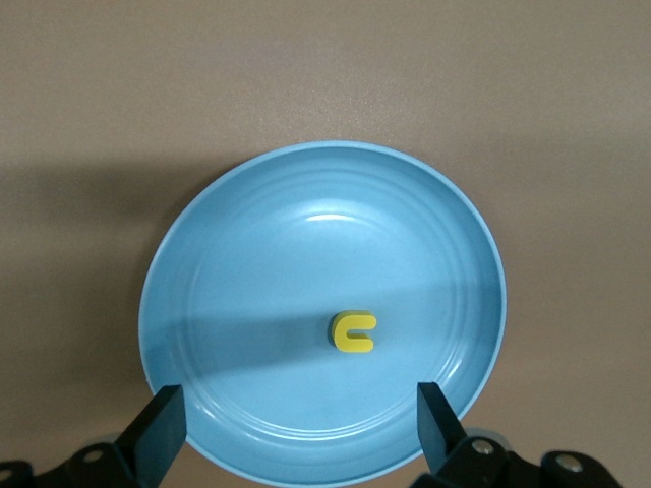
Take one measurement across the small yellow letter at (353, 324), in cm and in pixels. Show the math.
True size ~ 2.4 cm
Edges: (353, 310), (353, 352)
Size in pixels = 352 - 310 = 42 px
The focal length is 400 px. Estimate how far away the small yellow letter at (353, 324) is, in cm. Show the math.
Distance from the camera = focal length * true size / size in pixels = 400 * 2.4 / 42 = 22.9 cm
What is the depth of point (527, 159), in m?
0.23
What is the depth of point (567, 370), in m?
0.27
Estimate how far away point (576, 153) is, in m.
0.24
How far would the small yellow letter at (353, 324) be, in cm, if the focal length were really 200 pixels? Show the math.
Distance from the camera = focal length * true size / size in pixels = 200 * 2.4 / 42 = 11.4 cm
